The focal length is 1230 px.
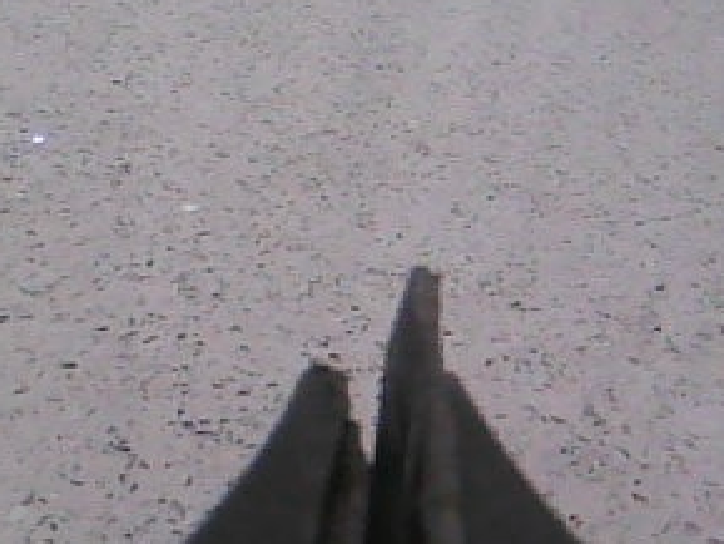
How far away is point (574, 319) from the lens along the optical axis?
0.284 metres

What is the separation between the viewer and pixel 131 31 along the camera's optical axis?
40.8cm

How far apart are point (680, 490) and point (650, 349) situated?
0.153 feet

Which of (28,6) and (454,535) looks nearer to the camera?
(454,535)

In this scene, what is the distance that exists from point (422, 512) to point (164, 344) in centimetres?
17.2

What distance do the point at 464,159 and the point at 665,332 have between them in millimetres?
92

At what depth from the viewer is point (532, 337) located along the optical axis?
276mm

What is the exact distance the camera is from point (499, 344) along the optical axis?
0.894 feet

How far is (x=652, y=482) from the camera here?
0.239 metres

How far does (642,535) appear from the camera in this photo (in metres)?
0.226

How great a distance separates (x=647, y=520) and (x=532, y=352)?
5.3 centimetres

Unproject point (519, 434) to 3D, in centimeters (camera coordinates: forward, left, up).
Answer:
(24.6, -3.1, -3.2)

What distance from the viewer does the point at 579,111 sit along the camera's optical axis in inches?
15.51

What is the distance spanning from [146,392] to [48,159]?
102mm

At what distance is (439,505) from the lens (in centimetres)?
9.1

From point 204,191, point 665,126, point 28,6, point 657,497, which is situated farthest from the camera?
point 28,6

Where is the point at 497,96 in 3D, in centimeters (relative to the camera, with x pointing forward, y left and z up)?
(39.6, -4.4, 5.7)

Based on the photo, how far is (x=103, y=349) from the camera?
0.835 ft

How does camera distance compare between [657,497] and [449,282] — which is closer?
[657,497]

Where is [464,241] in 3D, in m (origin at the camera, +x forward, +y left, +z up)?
(0.310, -0.026, 0.008)

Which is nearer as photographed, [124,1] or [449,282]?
[449,282]

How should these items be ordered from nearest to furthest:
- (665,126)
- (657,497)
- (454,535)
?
(454,535), (657,497), (665,126)

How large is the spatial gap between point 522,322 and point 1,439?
11.6cm
